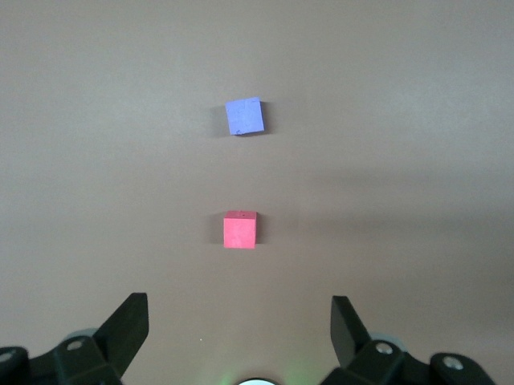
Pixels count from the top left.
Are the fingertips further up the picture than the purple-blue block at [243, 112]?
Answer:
no
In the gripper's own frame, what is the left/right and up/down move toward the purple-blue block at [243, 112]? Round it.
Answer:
left by 2 cm; up by 18 cm
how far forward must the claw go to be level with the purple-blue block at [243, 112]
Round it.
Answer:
41 cm
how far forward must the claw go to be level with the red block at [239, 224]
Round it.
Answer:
43 cm
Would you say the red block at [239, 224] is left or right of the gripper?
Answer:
left
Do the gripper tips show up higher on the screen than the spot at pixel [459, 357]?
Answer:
yes
